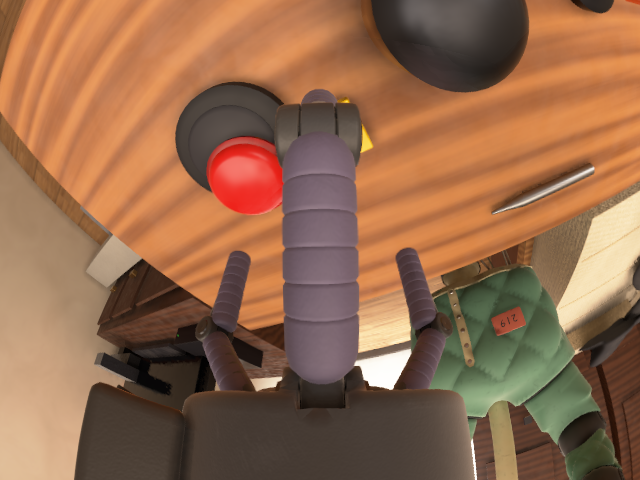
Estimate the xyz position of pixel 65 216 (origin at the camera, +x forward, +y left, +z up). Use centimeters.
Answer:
(131.9, 196.5, 18.1)

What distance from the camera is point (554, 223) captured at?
280 mm

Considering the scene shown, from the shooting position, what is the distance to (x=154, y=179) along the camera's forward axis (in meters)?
0.247

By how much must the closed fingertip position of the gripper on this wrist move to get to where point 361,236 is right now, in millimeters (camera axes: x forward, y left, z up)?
(176, -48, -7)

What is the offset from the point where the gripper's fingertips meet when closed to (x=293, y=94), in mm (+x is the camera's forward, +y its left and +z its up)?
(59, 23, 108)

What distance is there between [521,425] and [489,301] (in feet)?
4.778

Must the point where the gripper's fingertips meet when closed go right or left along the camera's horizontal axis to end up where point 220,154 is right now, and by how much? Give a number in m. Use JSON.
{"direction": "left", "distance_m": 0.081}

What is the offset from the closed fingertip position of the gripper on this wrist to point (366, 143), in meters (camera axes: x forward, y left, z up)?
(0.078, -0.039, 0.071)

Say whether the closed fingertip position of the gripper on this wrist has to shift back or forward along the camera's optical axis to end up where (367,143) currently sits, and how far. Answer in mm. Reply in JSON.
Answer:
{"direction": "forward", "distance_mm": 78}

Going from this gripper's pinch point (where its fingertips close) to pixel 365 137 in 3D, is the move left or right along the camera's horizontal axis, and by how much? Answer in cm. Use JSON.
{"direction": "right", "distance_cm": 3.7}

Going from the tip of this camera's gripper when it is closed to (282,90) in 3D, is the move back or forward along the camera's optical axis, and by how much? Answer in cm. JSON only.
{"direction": "forward", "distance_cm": 5.6}

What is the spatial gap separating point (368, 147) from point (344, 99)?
4.8 centimetres

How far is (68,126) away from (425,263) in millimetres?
502

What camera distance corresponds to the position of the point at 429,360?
0.310ft

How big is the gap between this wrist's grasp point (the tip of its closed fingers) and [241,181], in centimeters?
10.5

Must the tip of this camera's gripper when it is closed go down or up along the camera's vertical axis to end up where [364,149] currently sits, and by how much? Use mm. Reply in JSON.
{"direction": "up", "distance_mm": 67}

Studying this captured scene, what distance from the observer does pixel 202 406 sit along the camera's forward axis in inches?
1.63

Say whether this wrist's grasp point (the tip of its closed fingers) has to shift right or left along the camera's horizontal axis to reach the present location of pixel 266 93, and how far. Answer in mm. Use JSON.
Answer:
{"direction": "left", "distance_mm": 44}

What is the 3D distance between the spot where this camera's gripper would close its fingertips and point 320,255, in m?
0.093

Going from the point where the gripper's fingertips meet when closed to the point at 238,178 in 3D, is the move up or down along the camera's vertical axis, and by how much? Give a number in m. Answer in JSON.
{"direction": "up", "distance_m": 0.039}
